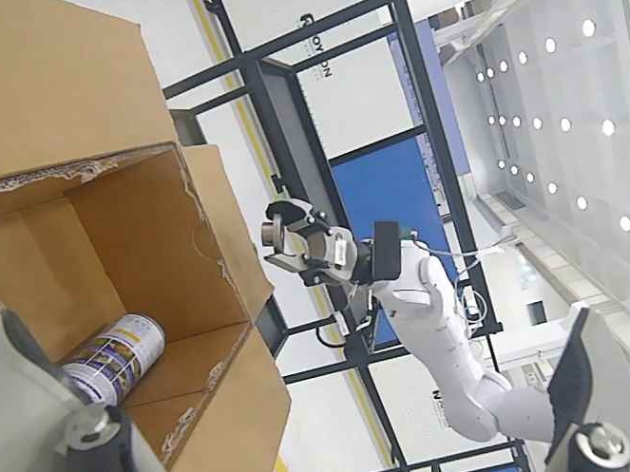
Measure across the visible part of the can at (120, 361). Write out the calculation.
Physical size ~ 6.4 cm
Edge pixels: (95, 335), (139, 380)
Size in pixels = sqrt((139 - 95)**2 + (380 - 335)**2) = 63 px
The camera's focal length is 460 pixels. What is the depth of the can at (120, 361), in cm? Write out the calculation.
Depth = focal length * physical size / size in pixels = 460 * 6.4 / 63 = 46.7 cm
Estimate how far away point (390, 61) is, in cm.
288.4
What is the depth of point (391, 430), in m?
3.530
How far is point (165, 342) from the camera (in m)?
0.585
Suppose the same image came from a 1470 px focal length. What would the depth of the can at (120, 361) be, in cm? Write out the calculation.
Depth = focal length * physical size / size in pixels = 1470 * 6.4 / 63 = 149.3 cm
